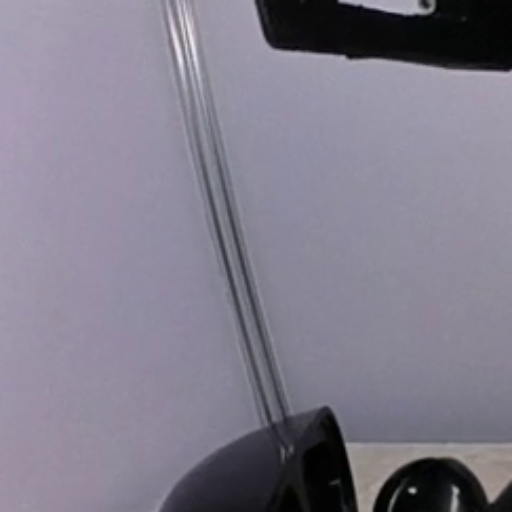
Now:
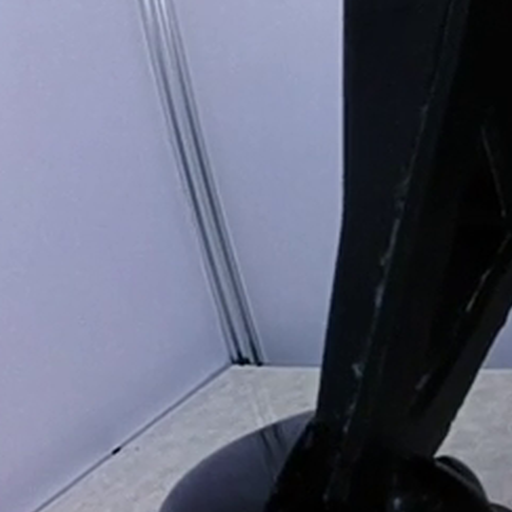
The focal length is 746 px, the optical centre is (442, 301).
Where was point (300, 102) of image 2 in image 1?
[333, 186]
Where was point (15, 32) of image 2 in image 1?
[61, 113]
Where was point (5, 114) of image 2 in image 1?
[51, 191]
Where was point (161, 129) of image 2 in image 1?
[198, 210]
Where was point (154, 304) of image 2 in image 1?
[191, 378]
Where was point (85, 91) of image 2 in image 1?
[127, 172]
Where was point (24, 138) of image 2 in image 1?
[69, 214]
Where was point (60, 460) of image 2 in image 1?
out of view
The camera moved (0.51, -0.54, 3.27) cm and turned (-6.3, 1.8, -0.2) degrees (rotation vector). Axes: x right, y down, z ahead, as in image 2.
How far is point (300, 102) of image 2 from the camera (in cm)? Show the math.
In image 1: (333, 186)
Lens distortion: too large to triangulate
Depth ≈ 82.7 cm
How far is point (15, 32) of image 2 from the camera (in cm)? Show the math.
In image 1: (61, 113)
Lens distortion: too large to triangulate
Depth ≈ 66.1 cm
